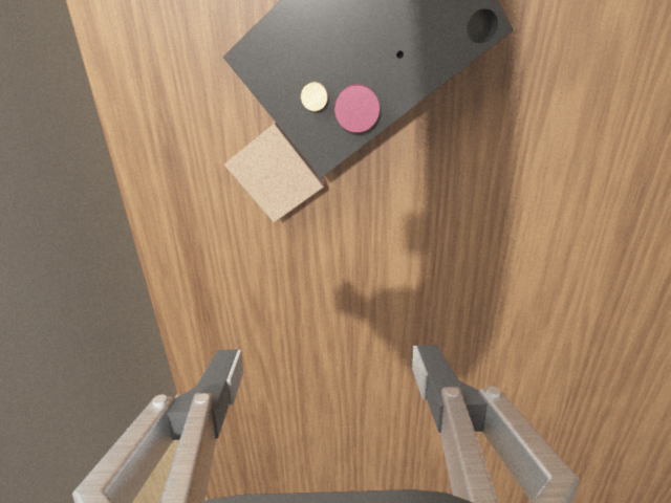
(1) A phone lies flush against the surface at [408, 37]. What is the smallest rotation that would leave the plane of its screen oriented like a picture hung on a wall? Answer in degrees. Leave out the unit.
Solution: 90
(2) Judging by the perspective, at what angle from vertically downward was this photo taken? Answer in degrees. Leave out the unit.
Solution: 27
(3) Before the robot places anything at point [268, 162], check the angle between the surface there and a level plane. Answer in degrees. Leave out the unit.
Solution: 0
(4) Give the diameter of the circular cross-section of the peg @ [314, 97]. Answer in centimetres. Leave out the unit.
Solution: 2.3
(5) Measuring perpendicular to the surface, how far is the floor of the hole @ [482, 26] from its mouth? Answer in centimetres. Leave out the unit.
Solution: 1.9
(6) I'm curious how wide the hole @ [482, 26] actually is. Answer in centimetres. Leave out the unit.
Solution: 2.6
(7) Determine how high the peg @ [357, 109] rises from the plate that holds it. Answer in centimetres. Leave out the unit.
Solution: 1.6
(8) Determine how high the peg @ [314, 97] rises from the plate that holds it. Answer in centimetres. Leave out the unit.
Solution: 1.0
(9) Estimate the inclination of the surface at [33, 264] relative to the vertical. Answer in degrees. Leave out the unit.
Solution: 0
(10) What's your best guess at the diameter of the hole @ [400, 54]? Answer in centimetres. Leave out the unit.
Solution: 0.7
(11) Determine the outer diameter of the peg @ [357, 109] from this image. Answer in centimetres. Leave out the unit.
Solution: 4.0
